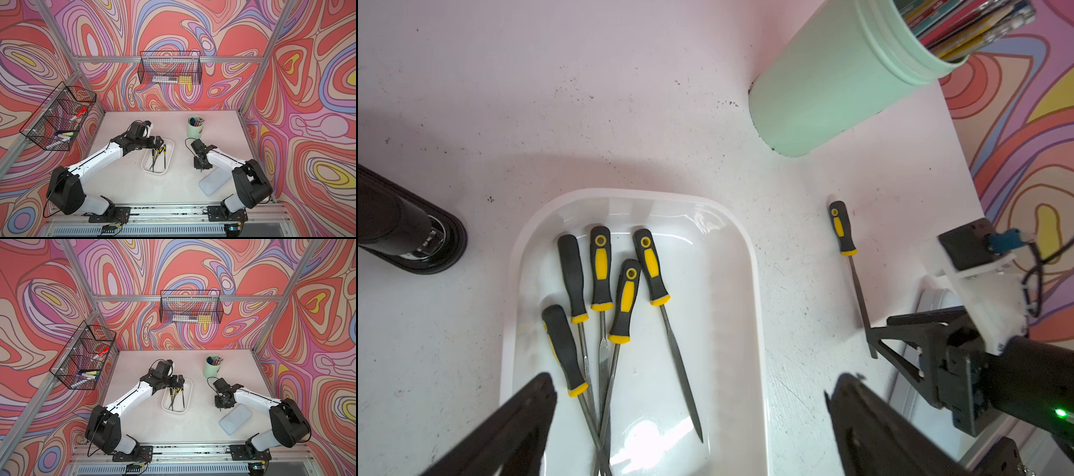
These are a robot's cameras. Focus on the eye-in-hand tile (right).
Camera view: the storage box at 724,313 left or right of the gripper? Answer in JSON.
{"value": "right"}
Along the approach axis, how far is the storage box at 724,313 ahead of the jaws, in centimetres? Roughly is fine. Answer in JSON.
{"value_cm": 13}
